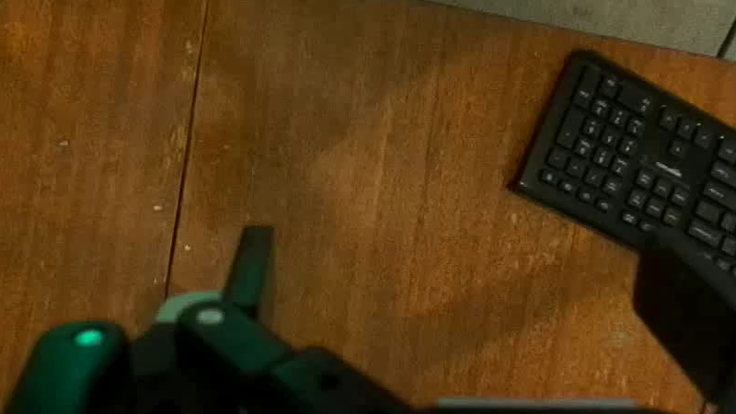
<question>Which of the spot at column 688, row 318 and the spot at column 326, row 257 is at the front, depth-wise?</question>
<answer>spot at column 688, row 318</answer>
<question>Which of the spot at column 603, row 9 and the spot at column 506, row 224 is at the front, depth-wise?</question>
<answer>spot at column 506, row 224</answer>
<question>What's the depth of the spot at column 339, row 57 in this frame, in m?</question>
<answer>0.553</answer>
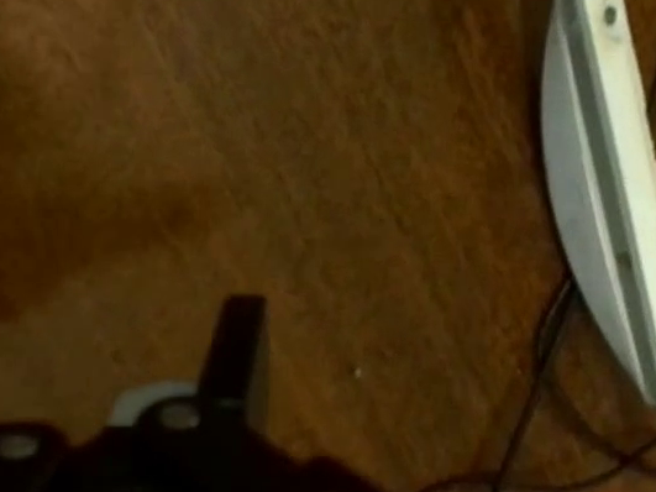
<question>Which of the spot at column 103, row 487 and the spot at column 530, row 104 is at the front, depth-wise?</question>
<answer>spot at column 103, row 487</answer>
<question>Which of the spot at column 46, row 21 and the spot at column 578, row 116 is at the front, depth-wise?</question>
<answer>spot at column 46, row 21</answer>
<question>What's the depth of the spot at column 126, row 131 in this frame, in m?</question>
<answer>0.248</answer>
